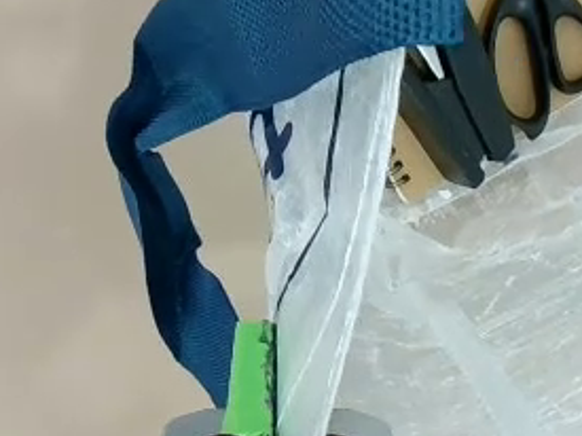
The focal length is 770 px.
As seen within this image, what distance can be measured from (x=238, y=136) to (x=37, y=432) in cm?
19.6

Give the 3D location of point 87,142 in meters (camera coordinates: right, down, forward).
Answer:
(-0.098, -0.035, 0.362)

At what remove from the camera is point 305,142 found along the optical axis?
0.394ft

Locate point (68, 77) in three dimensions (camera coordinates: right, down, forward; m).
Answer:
(-0.106, -0.066, 0.352)

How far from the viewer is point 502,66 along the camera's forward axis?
37.8 centimetres

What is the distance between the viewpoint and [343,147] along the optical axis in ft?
0.358

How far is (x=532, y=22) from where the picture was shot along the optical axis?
1.219 ft

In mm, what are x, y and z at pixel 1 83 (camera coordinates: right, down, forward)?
(-139, -62, 347)

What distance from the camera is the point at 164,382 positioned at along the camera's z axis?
0.401 m

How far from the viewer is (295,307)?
12.2cm

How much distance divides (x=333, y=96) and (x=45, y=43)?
27.3 cm

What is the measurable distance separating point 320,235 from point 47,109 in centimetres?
27.3

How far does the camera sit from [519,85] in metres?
0.384

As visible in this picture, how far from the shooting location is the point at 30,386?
388mm

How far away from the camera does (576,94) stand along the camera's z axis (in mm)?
387
